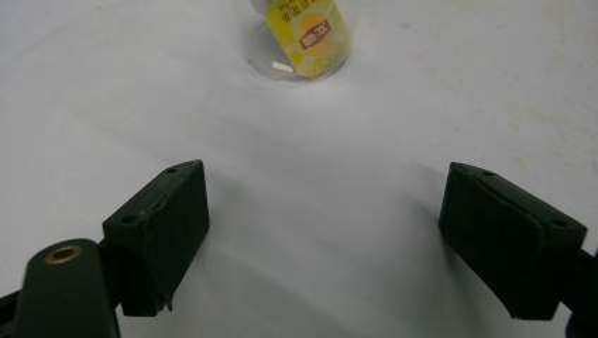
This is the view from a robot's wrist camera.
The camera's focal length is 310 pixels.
From the camera's viewpoint, the farther of the surface at (384, 213) and the surface at (539, 107) is the surface at (539, 107).
The range from the camera to the cup at (299, 42) is 0.121 m.
The range from the camera to the surface at (319, 241) is 0.099 m.
The surface at (401, 220) and the surface at (144, 106) differ in depth, and the closer of them is the surface at (401, 220).
Depth comparison of the surface at (380, 195) and the surface at (578, 66): the farther is the surface at (578, 66).
The distance separating the cup at (299, 42) and the surface at (401, 220) is roughly 0.077 m.
